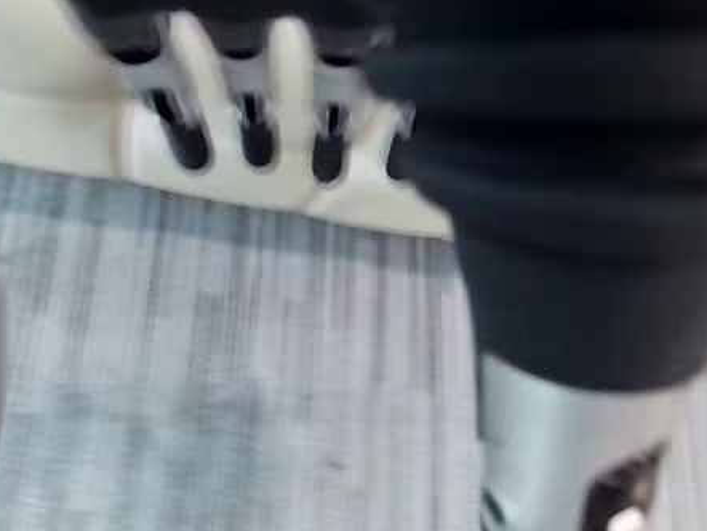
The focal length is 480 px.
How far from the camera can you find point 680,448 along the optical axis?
0.762 m

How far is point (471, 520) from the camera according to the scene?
615 millimetres

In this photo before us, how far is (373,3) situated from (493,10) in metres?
0.012

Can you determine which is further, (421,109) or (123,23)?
(123,23)

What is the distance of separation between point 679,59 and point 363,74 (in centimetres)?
2.9

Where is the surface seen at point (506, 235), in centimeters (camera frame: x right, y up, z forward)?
(1.7, 0.3, 5.4)

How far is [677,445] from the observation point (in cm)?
76.3

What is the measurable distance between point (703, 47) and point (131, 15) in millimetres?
70

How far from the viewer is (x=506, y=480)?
0.073m

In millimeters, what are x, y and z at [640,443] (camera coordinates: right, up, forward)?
(37, -23, 65)

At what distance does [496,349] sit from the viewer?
65 millimetres

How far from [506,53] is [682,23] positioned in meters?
0.013

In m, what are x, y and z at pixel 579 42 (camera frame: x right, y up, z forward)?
(0.018, 0.018, 0.040)

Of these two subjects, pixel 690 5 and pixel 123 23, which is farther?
pixel 123 23

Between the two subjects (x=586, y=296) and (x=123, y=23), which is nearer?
(x=586, y=296)

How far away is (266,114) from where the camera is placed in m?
0.164

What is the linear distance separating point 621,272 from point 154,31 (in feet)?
0.270

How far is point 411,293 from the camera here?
66.6 cm

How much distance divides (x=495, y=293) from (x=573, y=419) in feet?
0.063

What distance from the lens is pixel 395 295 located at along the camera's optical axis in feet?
2.153

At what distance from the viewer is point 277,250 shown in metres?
0.616
